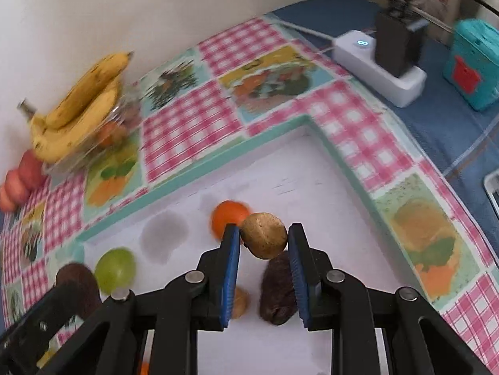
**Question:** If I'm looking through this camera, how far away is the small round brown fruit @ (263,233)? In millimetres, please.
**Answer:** ~113 mm.

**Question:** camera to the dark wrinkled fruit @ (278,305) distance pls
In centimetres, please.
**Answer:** ~14.3 cm.

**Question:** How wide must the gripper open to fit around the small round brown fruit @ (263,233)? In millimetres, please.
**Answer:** ~21 mm.

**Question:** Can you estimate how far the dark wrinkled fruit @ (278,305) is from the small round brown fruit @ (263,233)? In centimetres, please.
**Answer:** ~6.8 cm.

